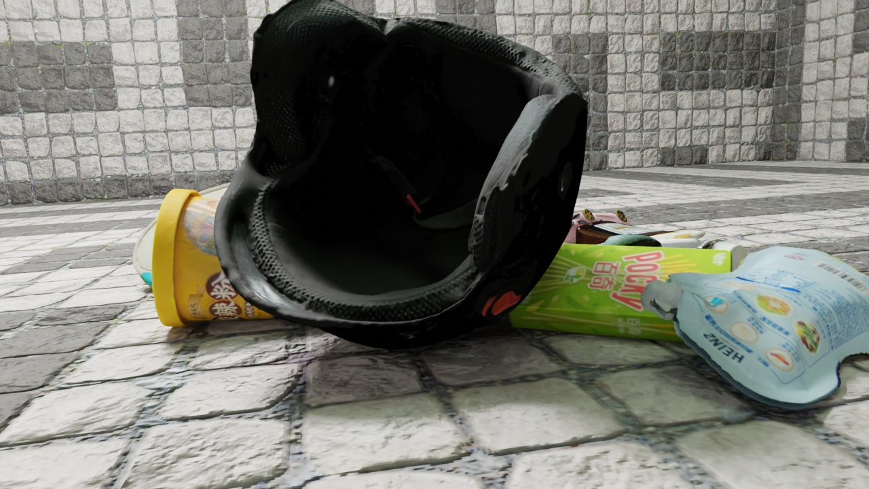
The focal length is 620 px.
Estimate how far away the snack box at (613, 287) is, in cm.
48.0
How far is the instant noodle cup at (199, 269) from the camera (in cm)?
54.3
